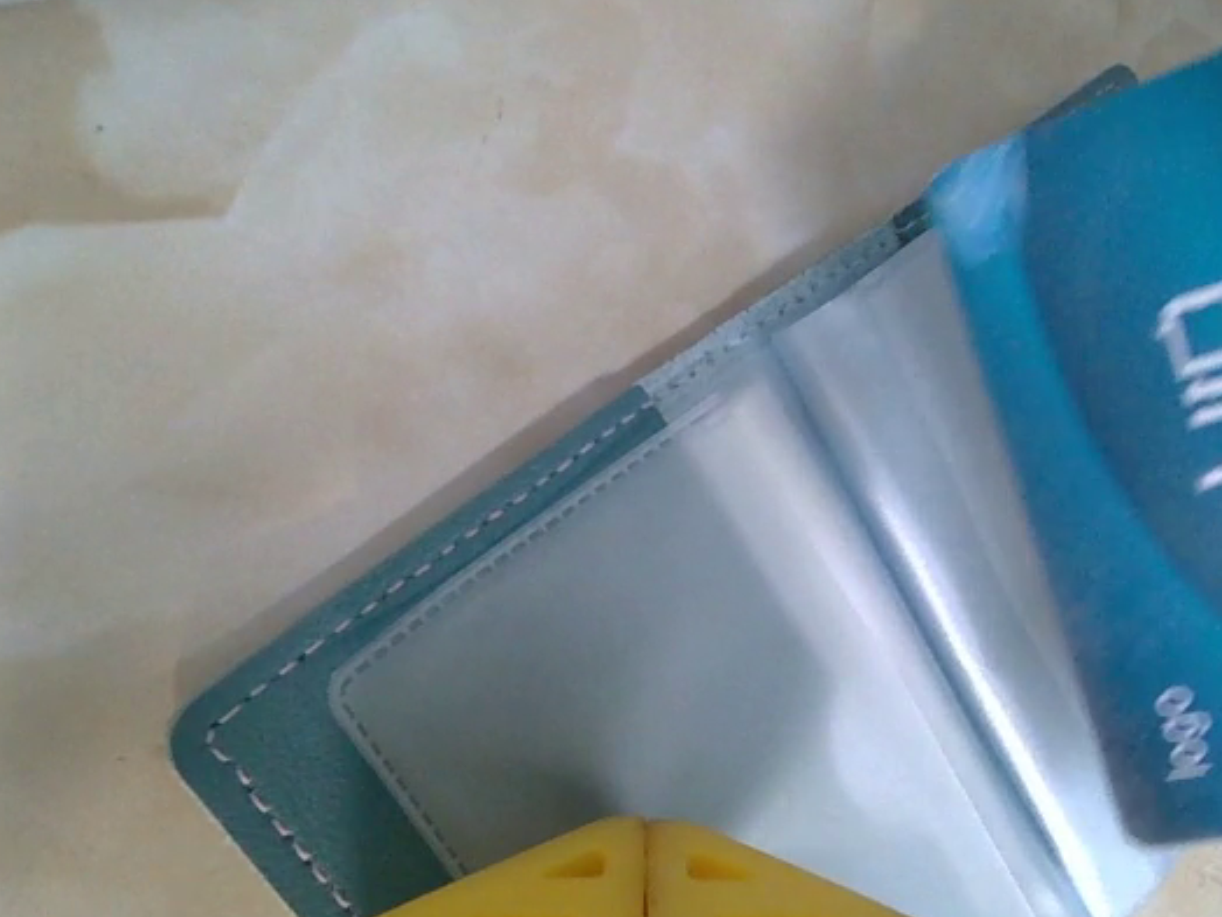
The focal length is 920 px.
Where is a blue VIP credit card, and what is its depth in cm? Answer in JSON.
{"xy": [1174, 253], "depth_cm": 8.5}
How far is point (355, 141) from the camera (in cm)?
9.0
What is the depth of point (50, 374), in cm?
7.7
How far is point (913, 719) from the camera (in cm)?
11.1
